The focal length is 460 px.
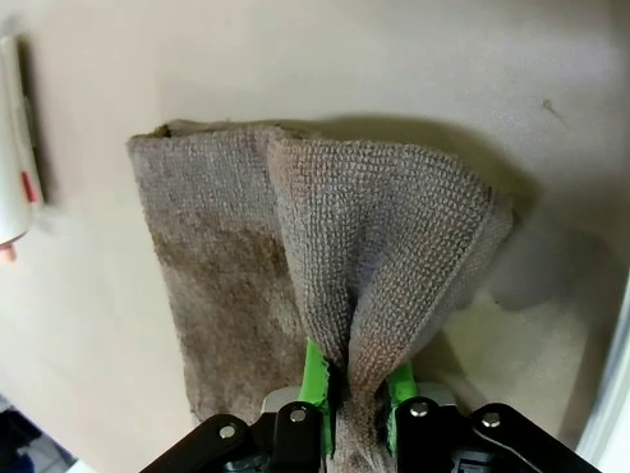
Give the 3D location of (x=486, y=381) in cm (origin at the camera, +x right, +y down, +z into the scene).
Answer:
(6.2, 5.3, 15.7)

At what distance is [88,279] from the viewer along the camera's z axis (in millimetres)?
265

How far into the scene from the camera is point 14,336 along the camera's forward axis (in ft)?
1.304

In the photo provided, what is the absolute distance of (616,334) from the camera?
0.404 feet

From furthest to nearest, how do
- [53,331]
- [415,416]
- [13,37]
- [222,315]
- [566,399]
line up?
[53,331]
[13,37]
[222,315]
[566,399]
[415,416]

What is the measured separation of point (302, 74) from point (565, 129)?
0.084 metres

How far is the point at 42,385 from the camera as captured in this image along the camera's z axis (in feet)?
1.341

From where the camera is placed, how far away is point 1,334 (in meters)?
0.424

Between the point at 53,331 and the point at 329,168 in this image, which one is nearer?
the point at 329,168

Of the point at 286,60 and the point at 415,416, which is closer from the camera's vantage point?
the point at 415,416

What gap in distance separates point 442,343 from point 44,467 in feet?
9.598

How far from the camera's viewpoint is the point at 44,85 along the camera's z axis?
221 mm

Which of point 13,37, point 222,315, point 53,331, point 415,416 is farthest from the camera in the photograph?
point 53,331

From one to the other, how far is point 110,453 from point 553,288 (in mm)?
415

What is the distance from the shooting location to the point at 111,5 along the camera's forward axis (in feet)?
0.577

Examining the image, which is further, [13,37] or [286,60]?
[13,37]

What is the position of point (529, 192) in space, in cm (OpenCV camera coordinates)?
(6.2, -1.3, 12.5)

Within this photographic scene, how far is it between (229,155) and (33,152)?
0.175 meters

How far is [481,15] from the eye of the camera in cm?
11.3

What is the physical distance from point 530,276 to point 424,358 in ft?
0.171

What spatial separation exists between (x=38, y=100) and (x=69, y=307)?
0.144 meters

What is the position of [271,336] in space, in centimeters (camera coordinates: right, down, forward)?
(-1.7, 3.8, 17.5)

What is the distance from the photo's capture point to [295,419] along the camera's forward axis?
0.315 feet
